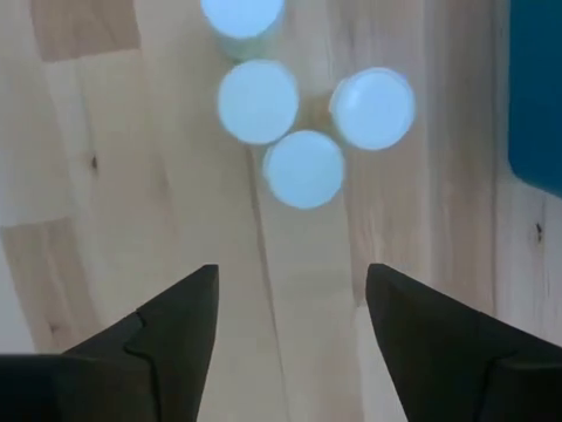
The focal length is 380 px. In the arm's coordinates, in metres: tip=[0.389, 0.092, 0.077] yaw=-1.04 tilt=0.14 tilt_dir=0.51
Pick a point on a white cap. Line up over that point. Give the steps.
White cap: at (305, 162)
Going straight down, the gripper lands at: (280, 212)
Gap right in the picture ≈ 0.004 m
Gap up in the picture ≈ 0.030 m
Picture right, in the arm's axes = (cos(yaw), sin(yaw)) = (cos(-1.04), sin(-1.04)) = (0.506, -0.862)
Picture up, in the arm's axes = (-sin(yaw), cos(yaw)) = (0.862, 0.506)
Move = gap right * picture right + gap up * picture up = 0.004 * (0.506, -0.862) + 0.030 * (0.862, 0.506) = (0.028, 0.012) m
New position = tip + move = (0.389, 0.092) + (0.028, 0.012) = (0.417, 0.104) m
Length of the move = sqrt(0.028^2 + 0.012^2) = 0.030 m
Lined up before the move (within 0.02 m)? 0.030 >= 0.02, so no
